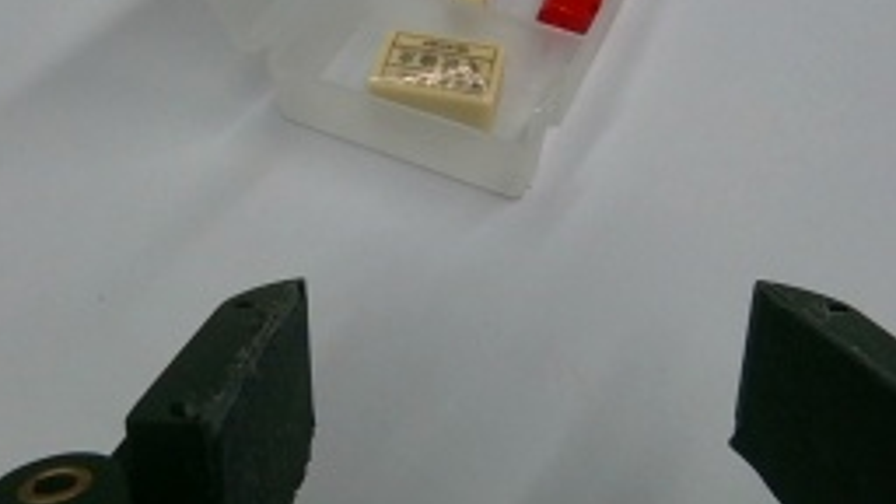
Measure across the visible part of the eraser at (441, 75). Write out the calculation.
Actual size ~ 3.2 cm
Opposite edges: (378, 64), (498, 86)
Size in the image = sqrt((498 - 378)**2 + (86 - 64)**2) = 122 px
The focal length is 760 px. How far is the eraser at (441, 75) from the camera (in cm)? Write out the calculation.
Depth = focal length * actual size / size in the image = 760 * 3.2 / 122 = 19.9 cm
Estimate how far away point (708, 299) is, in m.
0.177
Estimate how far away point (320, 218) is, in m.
0.188
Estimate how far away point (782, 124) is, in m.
0.207
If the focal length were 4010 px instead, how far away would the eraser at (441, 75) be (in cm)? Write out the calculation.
Depth = focal length * actual size / size in the image = 4010 * 3.2 / 122 = 105.2 cm
